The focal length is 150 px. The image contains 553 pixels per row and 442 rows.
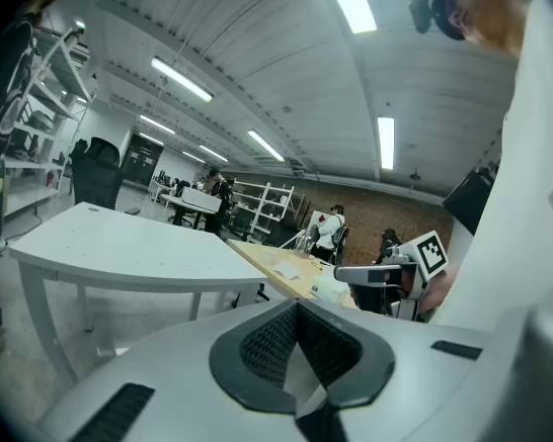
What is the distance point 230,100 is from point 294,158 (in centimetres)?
237.8

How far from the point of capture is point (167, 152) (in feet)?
17.299

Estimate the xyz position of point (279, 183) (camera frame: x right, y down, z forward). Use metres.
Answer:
(0.078, -1.294, 5.200)

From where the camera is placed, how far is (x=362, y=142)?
2.403m

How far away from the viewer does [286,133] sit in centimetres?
316.0

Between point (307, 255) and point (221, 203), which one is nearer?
point (307, 255)

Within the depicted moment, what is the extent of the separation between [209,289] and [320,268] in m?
0.863

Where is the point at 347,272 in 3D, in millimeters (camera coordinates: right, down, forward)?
(109, 80, 213)

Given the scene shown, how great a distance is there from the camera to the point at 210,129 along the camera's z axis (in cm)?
378.9

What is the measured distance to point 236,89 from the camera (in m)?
2.135

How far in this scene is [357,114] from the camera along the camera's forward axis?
1.855 m

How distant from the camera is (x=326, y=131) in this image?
8.506 ft

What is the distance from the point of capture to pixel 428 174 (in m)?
2.119

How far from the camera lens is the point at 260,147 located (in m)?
4.383

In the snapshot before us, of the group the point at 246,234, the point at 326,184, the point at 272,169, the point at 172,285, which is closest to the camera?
the point at 172,285

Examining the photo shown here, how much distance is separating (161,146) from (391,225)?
804.3cm

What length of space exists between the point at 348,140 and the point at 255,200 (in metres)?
3.295

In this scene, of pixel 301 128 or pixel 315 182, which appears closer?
pixel 301 128

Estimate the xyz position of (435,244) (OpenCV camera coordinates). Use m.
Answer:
(0.256, 0.037, 0.172)

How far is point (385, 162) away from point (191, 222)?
5.093 metres

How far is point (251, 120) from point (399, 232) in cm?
417.8

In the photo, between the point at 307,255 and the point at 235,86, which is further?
the point at 235,86

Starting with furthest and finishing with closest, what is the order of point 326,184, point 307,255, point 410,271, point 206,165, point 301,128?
point 206,165 > point 326,184 > point 301,128 > point 307,255 > point 410,271
